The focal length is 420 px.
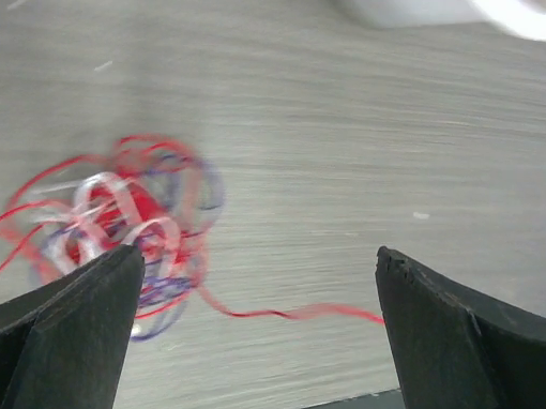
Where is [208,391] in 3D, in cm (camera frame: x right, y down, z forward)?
(-5.4, 15.6, 35.0)

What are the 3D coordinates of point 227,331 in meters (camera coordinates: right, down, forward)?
(-0.037, 0.104, 0.345)

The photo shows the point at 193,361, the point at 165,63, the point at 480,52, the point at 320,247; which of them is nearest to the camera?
the point at 165,63

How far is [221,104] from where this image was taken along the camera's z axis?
30.0cm

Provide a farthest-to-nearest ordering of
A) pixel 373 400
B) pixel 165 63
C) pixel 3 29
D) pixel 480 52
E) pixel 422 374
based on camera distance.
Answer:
pixel 373 400 → pixel 480 52 → pixel 165 63 → pixel 3 29 → pixel 422 374

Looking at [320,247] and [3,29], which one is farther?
[320,247]

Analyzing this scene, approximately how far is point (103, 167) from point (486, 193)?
0.373m

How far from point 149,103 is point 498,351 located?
0.257 metres

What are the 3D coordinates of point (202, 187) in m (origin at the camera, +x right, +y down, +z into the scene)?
(-0.051, -0.012, 0.308)

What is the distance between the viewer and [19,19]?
239mm

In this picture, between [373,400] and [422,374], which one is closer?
[422,374]

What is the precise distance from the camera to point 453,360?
0.090 metres

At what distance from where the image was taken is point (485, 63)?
0.398 metres

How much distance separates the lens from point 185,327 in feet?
1.076

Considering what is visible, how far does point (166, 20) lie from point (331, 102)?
0.139 metres

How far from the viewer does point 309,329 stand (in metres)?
0.381

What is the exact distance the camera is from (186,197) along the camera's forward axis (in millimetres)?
305

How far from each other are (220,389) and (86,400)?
0.275 m

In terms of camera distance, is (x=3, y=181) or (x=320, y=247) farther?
(x=320, y=247)

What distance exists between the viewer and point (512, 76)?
0.417 m

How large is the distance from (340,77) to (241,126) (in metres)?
0.093

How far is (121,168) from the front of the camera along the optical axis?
0.281 m

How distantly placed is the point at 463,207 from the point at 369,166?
13.0 centimetres
